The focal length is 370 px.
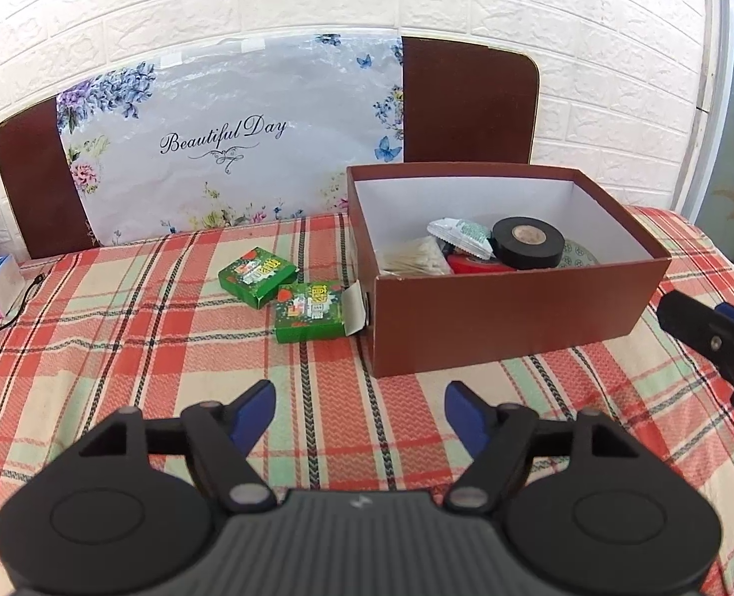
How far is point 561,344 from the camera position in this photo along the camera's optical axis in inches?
12.07

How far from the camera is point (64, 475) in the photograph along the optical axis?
0.050 metres

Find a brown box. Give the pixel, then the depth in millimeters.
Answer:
(513, 314), 262 millimeters

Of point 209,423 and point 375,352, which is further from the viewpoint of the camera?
point 375,352

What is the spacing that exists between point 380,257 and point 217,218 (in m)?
0.263

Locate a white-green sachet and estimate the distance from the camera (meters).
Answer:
(460, 235), 0.357 meters

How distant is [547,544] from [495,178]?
1.292 feet

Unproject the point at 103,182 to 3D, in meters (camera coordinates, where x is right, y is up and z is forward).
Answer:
(-0.368, 0.164, 0.409)

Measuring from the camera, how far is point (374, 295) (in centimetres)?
23.3

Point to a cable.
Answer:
(24, 301)

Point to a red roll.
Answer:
[473,267]

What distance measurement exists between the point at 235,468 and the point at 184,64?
0.469 metres

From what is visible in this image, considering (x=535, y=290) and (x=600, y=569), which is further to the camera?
(x=535, y=290)

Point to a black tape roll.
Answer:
[527, 242]

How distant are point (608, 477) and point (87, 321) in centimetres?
44.9

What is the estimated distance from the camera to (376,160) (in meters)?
0.480

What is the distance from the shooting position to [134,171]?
1.351 feet

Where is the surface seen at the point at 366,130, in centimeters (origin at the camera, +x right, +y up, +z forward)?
(0.0, 21.7, 45.0)

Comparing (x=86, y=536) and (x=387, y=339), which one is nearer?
(x=86, y=536)

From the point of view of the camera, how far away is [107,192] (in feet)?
1.376

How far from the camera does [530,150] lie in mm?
501

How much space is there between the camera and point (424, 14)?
377mm
